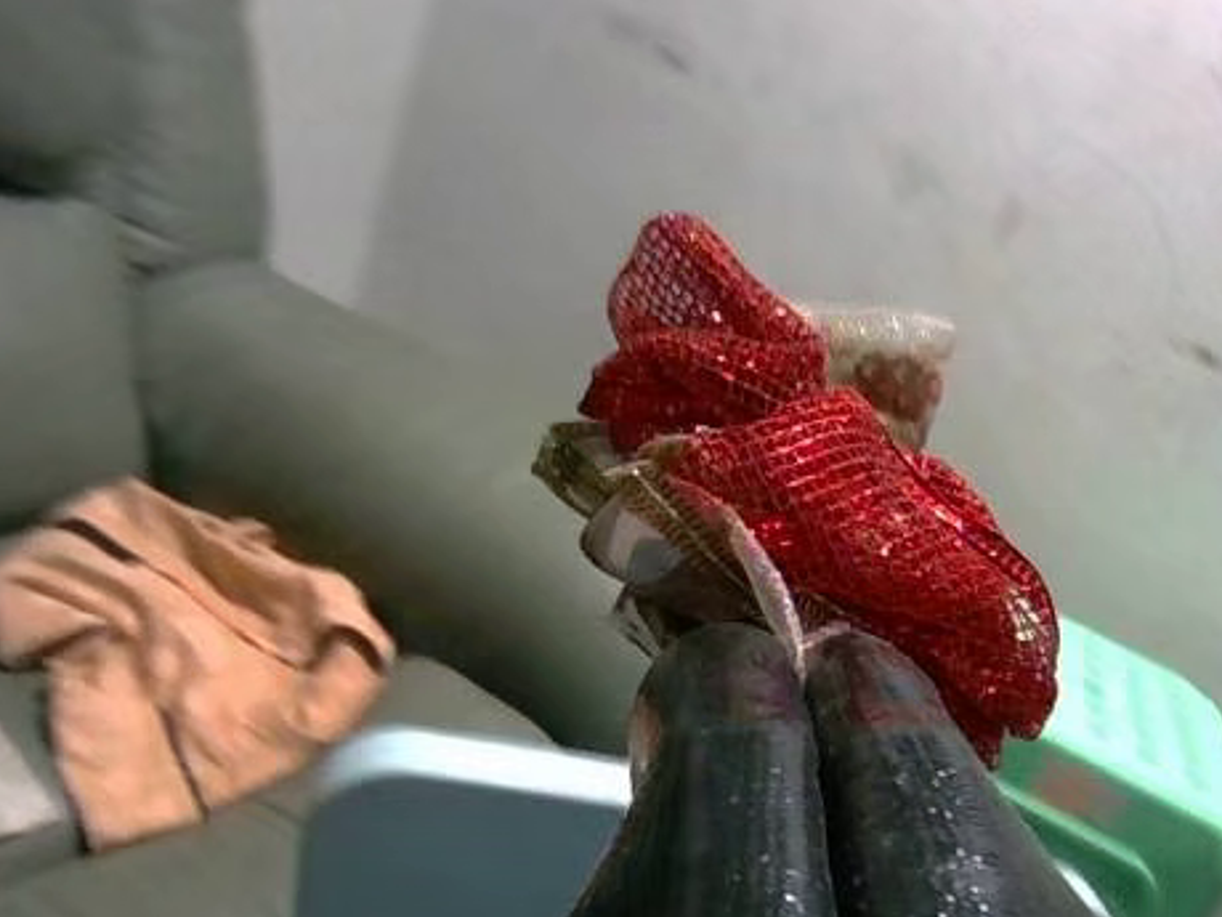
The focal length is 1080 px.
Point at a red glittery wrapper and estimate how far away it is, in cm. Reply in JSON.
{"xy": [880, 540], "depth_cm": 10.8}
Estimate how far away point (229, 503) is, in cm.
85.2
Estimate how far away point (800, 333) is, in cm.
12.9
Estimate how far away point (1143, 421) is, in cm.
99.5
